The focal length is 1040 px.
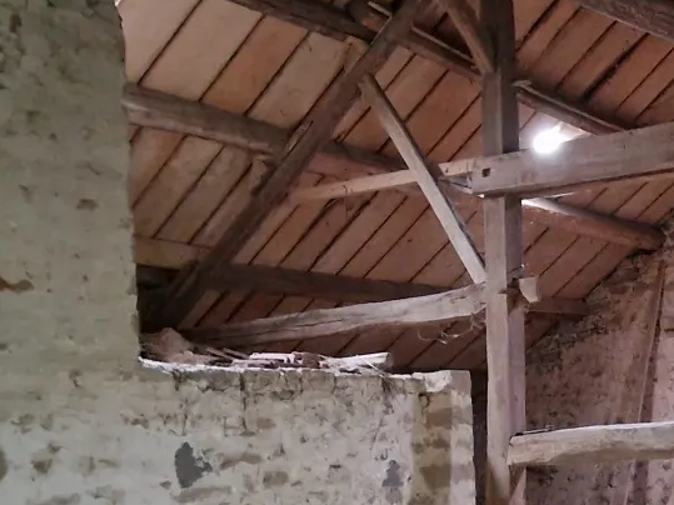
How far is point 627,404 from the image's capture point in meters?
8.06

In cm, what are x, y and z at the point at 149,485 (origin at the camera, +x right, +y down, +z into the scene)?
(-54, 75, 366)

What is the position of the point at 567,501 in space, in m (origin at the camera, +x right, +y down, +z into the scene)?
(1.84, 2.04, 8.39)

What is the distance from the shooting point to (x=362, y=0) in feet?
19.1

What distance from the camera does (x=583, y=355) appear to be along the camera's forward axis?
867 centimetres

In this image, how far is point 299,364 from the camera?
4672 millimetres

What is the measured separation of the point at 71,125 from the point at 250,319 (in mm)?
3903

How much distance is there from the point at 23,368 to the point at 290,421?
0.87m

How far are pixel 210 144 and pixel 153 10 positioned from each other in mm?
926

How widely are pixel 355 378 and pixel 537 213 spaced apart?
342 centimetres

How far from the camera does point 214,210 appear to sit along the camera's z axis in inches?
260

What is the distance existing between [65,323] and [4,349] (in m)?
0.19

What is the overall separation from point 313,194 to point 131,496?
3216mm

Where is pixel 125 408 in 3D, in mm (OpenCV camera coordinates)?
(-603, 503, 3659)

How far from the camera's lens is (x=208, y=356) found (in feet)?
20.3

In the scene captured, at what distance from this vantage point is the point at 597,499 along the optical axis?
8.08 meters

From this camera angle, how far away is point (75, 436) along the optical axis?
11.7 ft

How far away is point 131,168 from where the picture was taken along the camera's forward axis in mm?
6367
